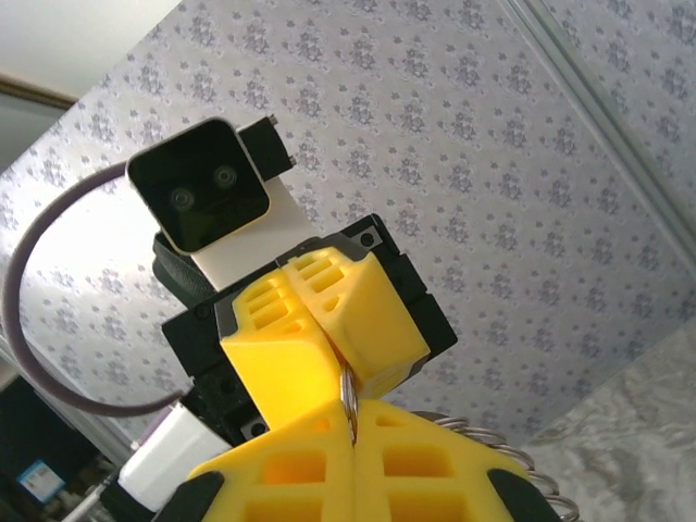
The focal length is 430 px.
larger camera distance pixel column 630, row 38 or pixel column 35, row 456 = pixel column 35, row 456
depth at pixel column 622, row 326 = 30.1 inches
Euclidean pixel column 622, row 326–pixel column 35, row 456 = 44.5 inches
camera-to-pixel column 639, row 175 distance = 27.6 inches
